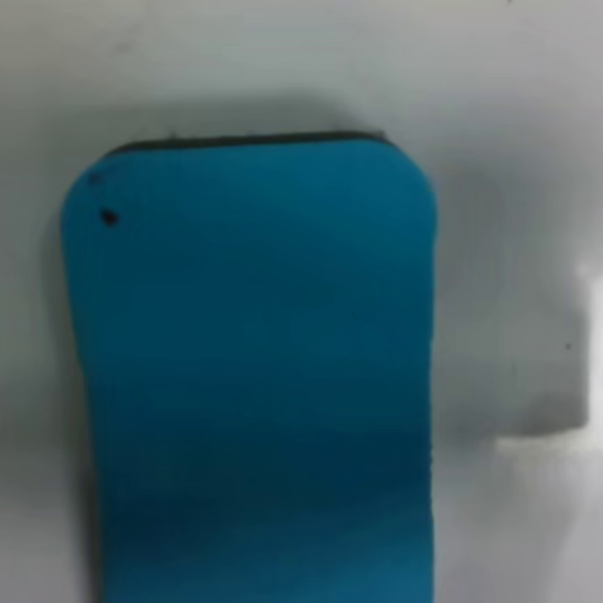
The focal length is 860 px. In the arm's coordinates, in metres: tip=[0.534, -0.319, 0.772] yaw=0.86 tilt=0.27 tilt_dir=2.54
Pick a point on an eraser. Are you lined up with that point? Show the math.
Eraser: pixel (253, 374)
Going straight down, the gripper lands at: (273, 454)
Error right in the picture ≈ -0.003 m
Error up in the picture ≈ 0.013 m
Picture right, in the arm's axes = (cos(yaw), sin(yaw)) = (cos(0.86), sin(0.86)) = (0.652, 0.758)
Picture up, in the arm's axes = (-sin(yaw), cos(yaw)) = (-0.758, 0.652)
Move = error right * picture right + error up * picture up = -0.003 * (0.652, 0.758) + 0.013 * (-0.758, 0.652) = (-0.012, 0.006) m
Target = tip + move = (0.534, -0.319) + (-0.012, 0.006) = (0.522, -0.313) m
Length of the move = sqrt((-0.012)^2 + 0.006^2) = 0.013 m
Lined up (within 0.02 m)? 0.013 < 0.02, so yes
